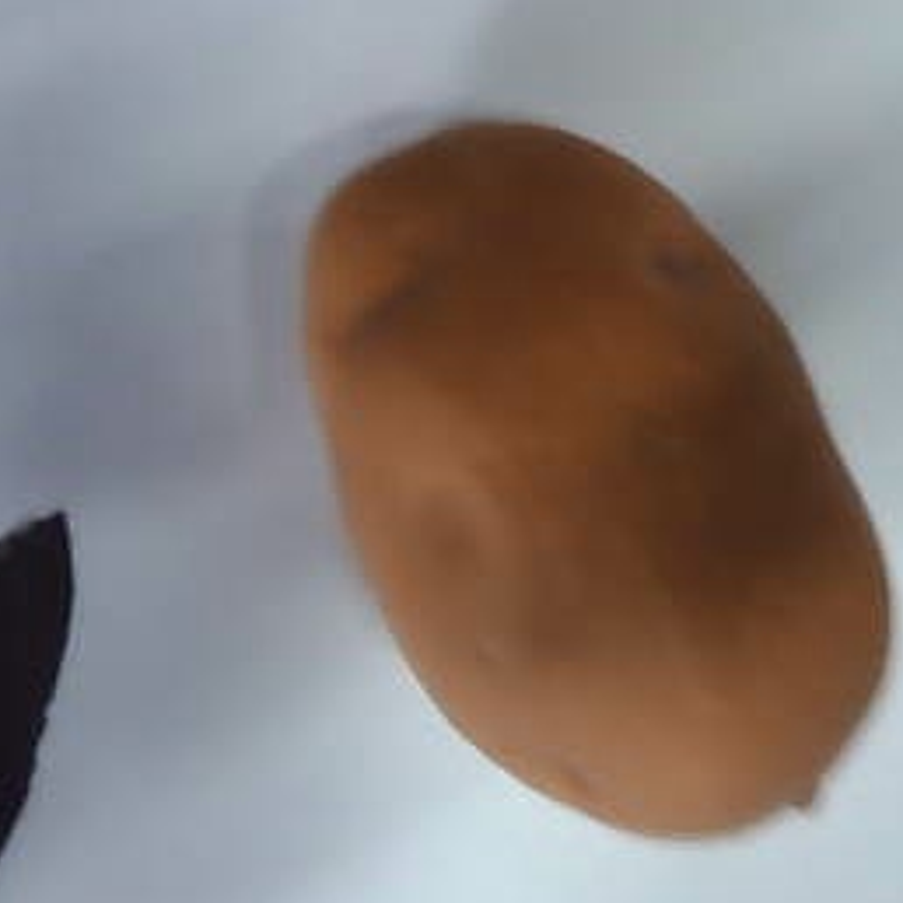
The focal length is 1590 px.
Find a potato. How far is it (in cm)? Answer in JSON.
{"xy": [593, 474], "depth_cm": 16.5}
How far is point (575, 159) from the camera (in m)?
0.190
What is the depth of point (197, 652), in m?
0.228
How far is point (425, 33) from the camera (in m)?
0.240
